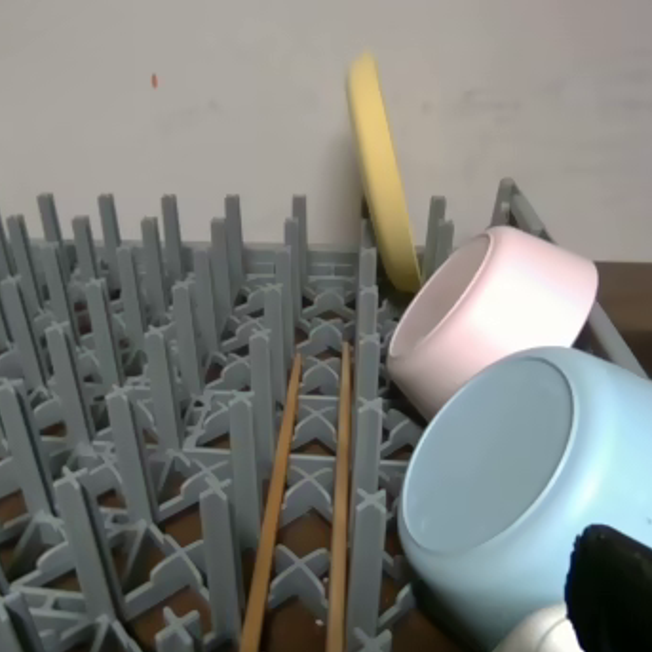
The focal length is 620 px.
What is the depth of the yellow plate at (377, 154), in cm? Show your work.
Real size ≈ 16.2 cm
Edge pixels: (355, 62), (407, 292)
Size in the image = √((407 − 355)² + (292 − 62)²) = 236 px
Depth = focal length × real size / size in the image = 620 × 16.2 / 236 = 42.6 cm
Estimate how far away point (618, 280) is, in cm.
53.5
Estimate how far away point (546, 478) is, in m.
0.189
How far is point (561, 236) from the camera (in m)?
0.574
